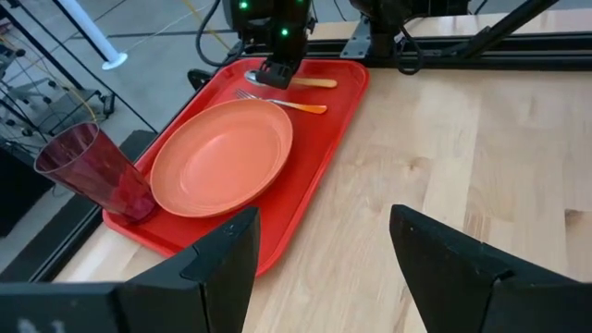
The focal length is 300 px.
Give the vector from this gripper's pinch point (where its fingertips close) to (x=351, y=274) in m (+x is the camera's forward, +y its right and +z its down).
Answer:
(0.235, 0.051, 0.102)

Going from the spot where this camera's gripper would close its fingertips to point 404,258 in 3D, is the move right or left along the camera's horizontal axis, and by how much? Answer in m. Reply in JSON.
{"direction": "right", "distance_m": 0.024}

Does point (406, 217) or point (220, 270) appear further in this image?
point (406, 217)

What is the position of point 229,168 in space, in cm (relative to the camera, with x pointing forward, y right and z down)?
(50.2, -11.5, -0.1)

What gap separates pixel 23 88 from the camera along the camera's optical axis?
9.842ft

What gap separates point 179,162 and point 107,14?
19.100 feet

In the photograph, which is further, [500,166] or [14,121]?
[14,121]

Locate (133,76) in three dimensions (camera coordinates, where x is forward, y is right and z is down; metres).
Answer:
(3.108, -1.725, -0.976)

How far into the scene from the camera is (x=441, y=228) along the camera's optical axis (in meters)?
0.083

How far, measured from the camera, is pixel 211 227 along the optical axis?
443mm

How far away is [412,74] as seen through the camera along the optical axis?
0.536 metres

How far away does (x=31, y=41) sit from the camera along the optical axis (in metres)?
2.610

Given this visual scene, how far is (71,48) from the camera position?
3.824 meters

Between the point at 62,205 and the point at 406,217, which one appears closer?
the point at 406,217

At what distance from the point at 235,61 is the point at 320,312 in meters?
0.575

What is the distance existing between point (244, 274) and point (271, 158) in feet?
1.317

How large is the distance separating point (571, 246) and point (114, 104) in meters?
3.307

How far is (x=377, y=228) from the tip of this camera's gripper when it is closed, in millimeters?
281

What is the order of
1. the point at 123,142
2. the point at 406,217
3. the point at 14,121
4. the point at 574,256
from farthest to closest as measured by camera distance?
the point at 14,121
the point at 123,142
the point at 574,256
the point at 406,217

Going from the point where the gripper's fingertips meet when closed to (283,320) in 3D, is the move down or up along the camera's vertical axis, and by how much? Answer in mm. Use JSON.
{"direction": "down", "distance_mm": 150}

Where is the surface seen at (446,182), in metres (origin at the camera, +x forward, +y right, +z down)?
(0.385, 0.190, 0.017)

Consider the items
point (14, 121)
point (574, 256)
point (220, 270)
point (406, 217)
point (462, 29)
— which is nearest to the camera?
point (220, 270)

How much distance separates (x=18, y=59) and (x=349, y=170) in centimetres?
404.4

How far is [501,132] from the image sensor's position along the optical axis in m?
0.408

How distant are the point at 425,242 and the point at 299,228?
0.327 meters

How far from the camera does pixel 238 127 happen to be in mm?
557

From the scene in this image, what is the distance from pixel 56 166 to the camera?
15.58 inches
